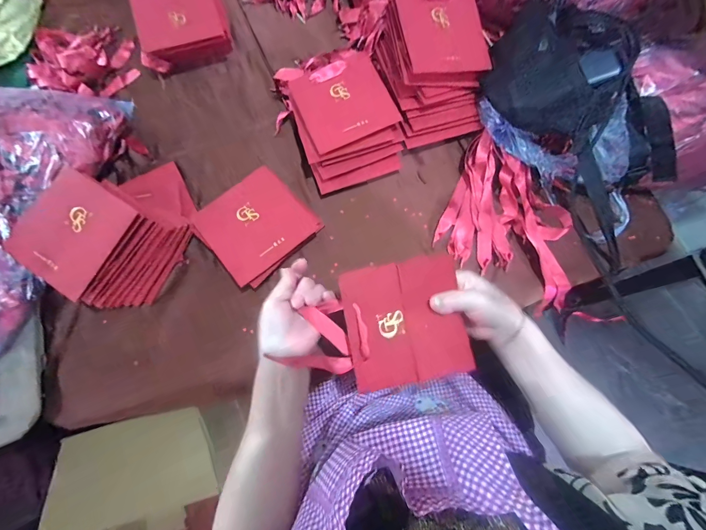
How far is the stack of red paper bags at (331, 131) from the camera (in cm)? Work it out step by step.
Opposite edges: (339, 52), (388, 174)
True size: about 21.9 cm
Apparent size = sqrt((388 - 339)^2 + (174 - 52)^2) = 131 px
Focal length: about 310 px
Distance = focal length * true size / apparent size = 310 * 21.9 / 131 = 51.8 cm
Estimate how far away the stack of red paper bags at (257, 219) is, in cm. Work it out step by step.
Opposite edges: (216, 257), (291, 190)
True size: about 15.2 cm
Apparent size = sqrt((291 - 216)^2 + (257 - 190)^2) = 101 px
Distance = focal length * true size / apparent size = 310 * 15.2 / 101 = 46.7 cm
